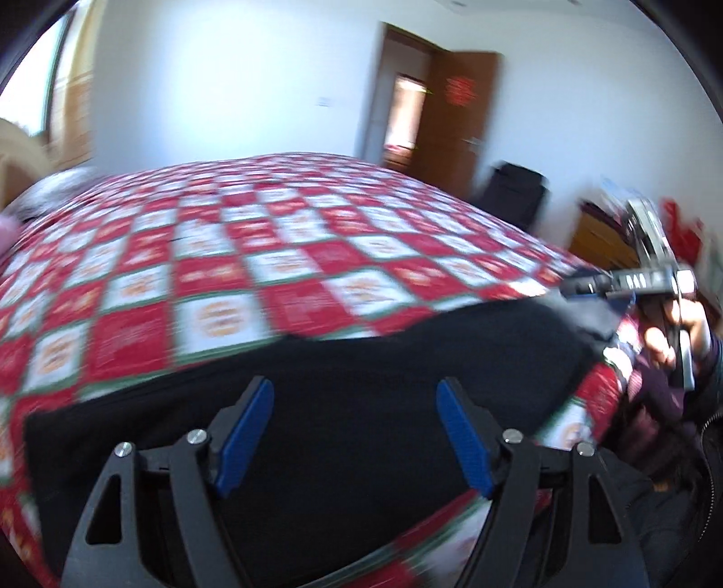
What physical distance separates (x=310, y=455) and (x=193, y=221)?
458mm

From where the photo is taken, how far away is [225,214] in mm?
484

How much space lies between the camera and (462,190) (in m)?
2.40

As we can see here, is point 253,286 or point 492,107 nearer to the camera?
point 253,286

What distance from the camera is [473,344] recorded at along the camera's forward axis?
256 millimetres

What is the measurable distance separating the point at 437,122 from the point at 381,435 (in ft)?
10.33

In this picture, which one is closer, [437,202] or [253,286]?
[253,286]

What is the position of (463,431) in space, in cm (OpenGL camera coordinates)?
(3.8, -4.2, -8.3)

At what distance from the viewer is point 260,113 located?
175.8cm

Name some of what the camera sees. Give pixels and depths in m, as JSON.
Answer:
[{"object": "black pants", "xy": [344, 385], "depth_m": 0.196}, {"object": "red checked bedspread", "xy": [271, 253], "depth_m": 0.373}]

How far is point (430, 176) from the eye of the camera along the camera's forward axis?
2.71m

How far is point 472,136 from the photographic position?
208.9 centimetres

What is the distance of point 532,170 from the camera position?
5.887 feet

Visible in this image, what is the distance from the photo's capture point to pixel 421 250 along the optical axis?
443 millimetres

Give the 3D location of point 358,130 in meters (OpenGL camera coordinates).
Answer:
(0.055, 1.696, -2.255)

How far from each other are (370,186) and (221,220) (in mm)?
524

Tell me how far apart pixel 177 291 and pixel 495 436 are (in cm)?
30.7

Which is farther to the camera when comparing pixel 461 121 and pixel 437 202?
pixel 461 121
